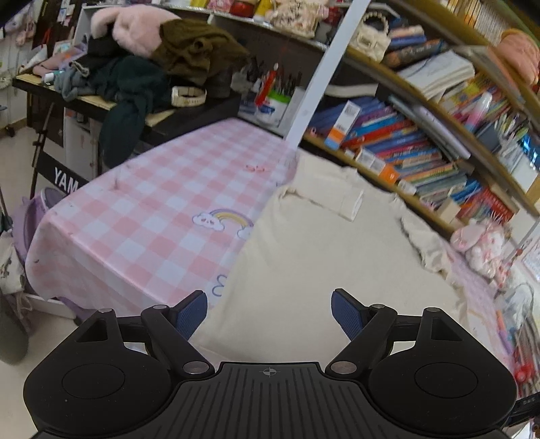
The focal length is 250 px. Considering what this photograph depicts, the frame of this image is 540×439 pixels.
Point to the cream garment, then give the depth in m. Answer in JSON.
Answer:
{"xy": [320, 263], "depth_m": 0.341}

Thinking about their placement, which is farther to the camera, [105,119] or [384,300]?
[105,119]

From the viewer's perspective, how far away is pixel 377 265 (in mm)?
396

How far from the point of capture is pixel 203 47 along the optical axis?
44.0 centimetres

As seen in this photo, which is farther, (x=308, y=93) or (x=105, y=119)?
(x=308, y=93)

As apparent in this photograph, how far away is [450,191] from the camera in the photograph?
686 millimetres

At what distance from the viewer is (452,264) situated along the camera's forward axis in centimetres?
56.6

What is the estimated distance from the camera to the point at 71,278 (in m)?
0.263

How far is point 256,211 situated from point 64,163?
134.7 centimetres

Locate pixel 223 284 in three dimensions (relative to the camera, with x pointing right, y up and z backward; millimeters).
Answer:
(-49, -54, -255)

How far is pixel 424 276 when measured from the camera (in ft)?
1.449

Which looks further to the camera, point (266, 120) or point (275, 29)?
point (266, 120)

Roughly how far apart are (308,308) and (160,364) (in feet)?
0.772

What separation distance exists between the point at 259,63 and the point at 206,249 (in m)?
0.785

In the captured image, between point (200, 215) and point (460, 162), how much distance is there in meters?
0.844

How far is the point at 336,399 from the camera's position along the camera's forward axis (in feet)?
0.156

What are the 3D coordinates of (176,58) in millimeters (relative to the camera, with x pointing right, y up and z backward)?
(-215, 397, -447)

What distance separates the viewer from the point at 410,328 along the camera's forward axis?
0.273ft
